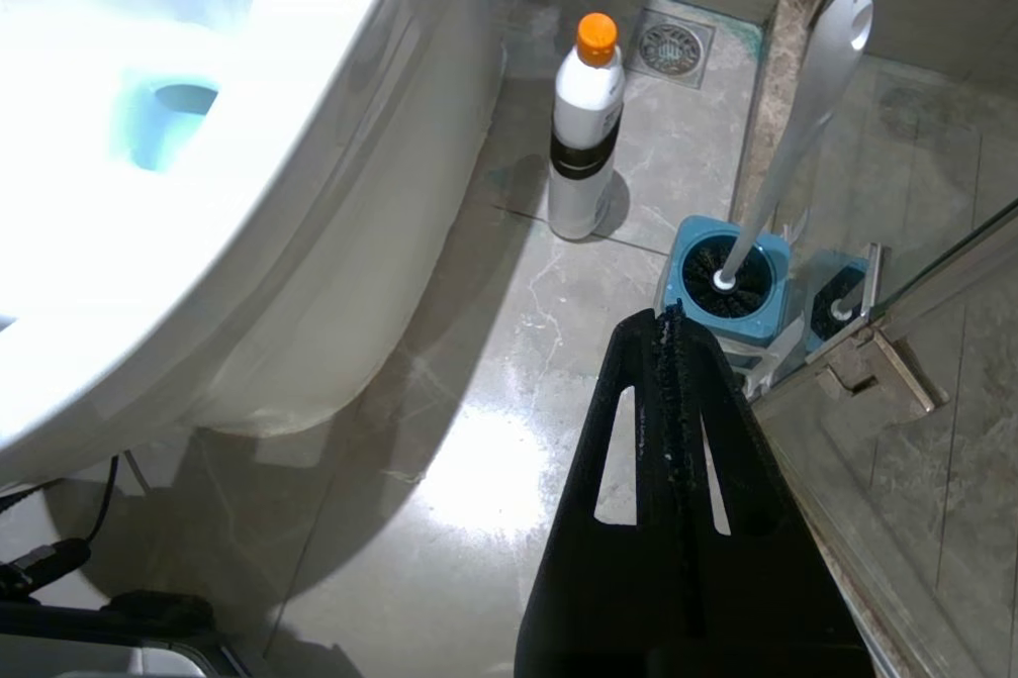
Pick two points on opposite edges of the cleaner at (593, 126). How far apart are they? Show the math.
Real size ≈ 5.9 cm
Edges: (553, 123), (619, 129)
Apparent size = sqrt((619 - 553)^2 + (129 - 123)^2) = 66 px
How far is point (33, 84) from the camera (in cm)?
44.3
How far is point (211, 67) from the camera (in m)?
0.493
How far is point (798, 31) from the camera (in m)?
0.767
